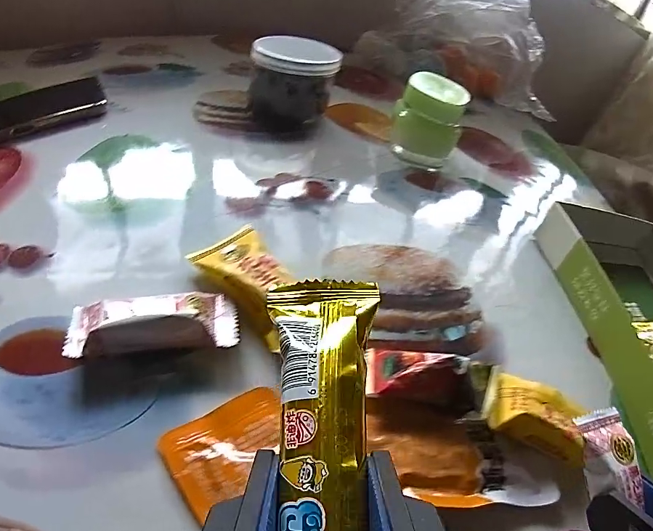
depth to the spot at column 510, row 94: 466 millimetres
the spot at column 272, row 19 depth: 519 millimetres
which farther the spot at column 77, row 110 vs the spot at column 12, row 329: the spot at column 77, row 110
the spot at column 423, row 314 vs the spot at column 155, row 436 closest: the spot at column 155, row 436
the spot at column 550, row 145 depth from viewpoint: 477 millimetres
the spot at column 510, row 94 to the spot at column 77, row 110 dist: 443 millimetres
